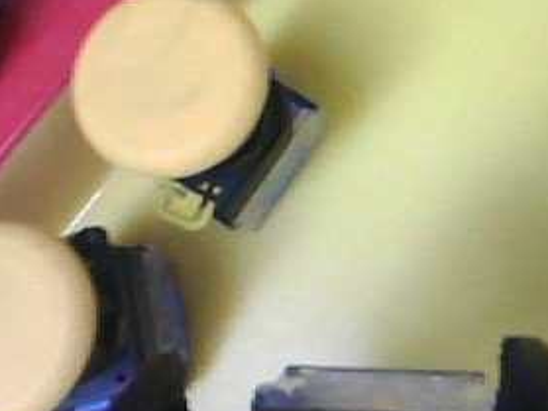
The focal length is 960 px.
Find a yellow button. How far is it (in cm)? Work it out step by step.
Location: (169, 87)
Edges: (81, 52), (260, 112)
Size in pixels = sqrt((260 - 81)^2 + (112 - 52)^2) = 189 px
Actual size: about 3.8 cm
Distance = focal length * actual size / size in pixels = 960 * 3.8 / 189 = 19.3 cm
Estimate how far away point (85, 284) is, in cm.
18.3
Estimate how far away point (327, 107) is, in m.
0.262
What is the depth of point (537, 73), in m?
0.256
